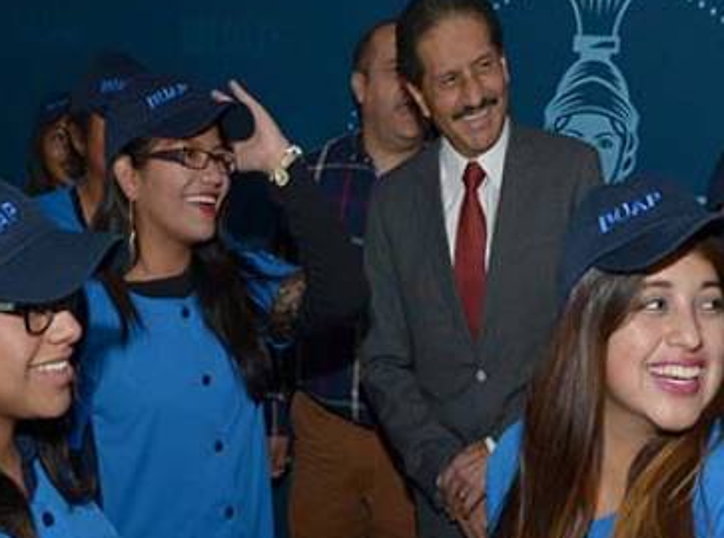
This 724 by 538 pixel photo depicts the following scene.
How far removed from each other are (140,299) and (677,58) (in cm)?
134

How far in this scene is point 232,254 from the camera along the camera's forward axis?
9.27ft

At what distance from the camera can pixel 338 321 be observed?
8.78 ft

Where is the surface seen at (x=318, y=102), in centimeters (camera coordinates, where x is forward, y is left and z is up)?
(378, 12, 44)

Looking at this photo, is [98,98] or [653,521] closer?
[653,521]

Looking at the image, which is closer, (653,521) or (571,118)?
(653,521)

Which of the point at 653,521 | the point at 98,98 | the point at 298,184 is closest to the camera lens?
the point at 653,521

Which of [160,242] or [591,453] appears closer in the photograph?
[591,453]

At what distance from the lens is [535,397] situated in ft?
5.89

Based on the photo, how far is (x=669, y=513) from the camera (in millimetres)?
1633

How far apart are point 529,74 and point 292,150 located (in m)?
0.95

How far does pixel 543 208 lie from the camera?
2.81 metres

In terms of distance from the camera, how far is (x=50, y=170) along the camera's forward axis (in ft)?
13.5

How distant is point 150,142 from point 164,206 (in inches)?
4.8

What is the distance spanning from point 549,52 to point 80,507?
1883 millimetres

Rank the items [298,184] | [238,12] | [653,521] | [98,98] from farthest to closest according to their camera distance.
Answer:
[238,12] → [98,98] → [298,184] → [653,521]

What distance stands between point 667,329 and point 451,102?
1255 millimetres

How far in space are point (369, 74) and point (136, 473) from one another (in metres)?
1.31

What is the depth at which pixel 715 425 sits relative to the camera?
5.57ft

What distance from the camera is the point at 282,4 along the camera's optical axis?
3780 mm

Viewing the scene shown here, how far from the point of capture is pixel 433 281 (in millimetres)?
2869

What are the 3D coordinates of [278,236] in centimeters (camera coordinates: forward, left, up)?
(369, 22, 9)

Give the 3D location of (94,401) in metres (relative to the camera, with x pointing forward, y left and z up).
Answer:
(2.54, 0.48, -0.24)
